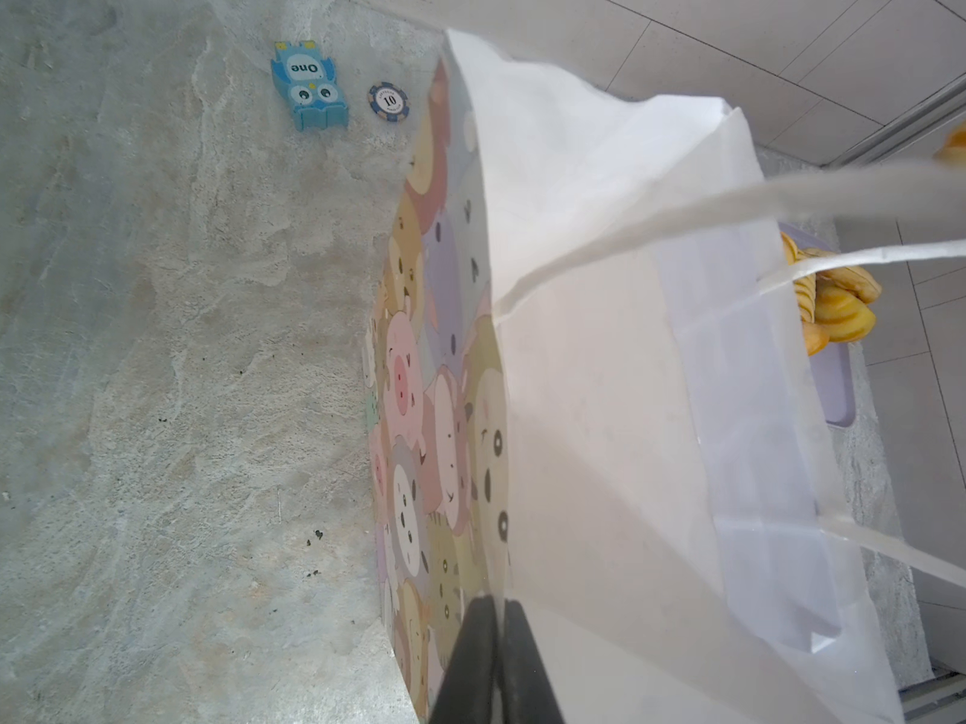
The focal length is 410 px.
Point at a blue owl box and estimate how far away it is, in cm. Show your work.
Pixel: (300, 69)
Edges: (281, 93), (335, 76)
Span in pixels = sqrt((335 - 281)^2 + (93 - 76)^2) = 57 px
Physical span ≈ 5.0 cm
Distance = focal length * physical span / span in pixels = 410 * 5.0 / 57 = 36.0 cm
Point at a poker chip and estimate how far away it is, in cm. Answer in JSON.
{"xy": [389, 99], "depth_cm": 40.2}
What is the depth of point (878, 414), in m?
0.596
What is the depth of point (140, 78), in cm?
32.6
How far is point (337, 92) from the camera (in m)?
0.367
